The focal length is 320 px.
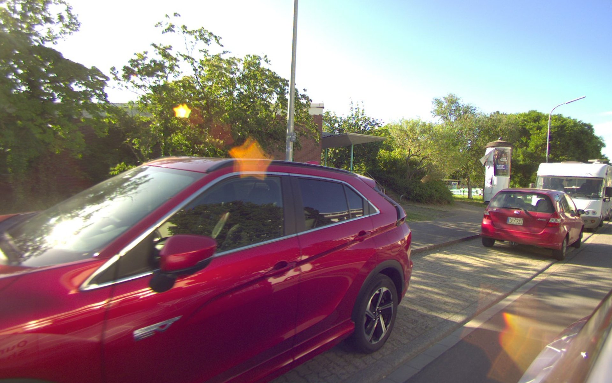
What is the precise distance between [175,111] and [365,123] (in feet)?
83.5

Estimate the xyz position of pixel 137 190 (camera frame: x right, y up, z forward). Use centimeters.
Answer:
(-96, -1, 184)

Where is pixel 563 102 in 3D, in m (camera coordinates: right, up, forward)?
(22.40, 7.06, 27.11)

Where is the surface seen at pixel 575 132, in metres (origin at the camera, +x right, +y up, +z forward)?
(24.48, 4.71, 28.27)

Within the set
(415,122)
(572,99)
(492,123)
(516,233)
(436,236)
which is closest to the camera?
(516,233)

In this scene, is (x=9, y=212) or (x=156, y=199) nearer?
(x=156, y=199)

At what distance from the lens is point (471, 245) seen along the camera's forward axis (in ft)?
25.5

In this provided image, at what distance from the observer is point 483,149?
25891 mm

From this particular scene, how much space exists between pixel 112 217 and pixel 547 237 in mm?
8200

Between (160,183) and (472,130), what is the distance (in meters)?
28.5

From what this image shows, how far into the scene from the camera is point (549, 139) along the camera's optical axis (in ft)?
91.8

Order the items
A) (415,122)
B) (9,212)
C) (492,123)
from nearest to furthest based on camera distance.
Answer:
1. (9,212)
2. (415,122)
3. (492,123)

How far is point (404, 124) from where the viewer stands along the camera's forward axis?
1830 centimetres

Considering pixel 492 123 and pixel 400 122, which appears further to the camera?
pixel 492 123

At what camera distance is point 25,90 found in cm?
927

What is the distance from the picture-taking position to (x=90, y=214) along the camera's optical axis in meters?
1.67

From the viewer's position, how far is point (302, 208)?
3444mm

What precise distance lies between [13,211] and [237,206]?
64.1 inches

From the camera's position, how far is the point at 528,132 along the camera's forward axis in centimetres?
3006

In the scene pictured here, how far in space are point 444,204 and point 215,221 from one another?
57.8 feet

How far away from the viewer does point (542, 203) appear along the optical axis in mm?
7396

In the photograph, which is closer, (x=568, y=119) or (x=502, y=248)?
(x=502, y=248)

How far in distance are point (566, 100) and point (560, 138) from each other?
10.1ft
